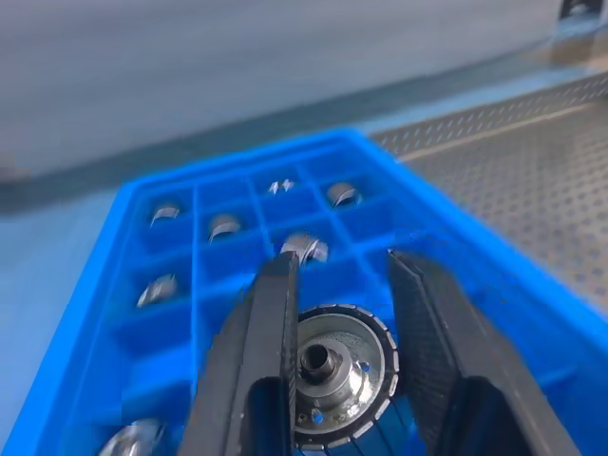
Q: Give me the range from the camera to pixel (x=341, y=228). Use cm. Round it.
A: 27
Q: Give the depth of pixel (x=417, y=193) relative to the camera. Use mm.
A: 252
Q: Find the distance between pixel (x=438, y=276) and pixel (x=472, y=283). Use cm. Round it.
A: 14
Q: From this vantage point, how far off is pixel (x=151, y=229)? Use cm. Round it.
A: 32
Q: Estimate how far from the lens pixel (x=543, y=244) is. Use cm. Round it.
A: 28
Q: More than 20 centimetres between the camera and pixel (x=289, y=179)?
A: yes
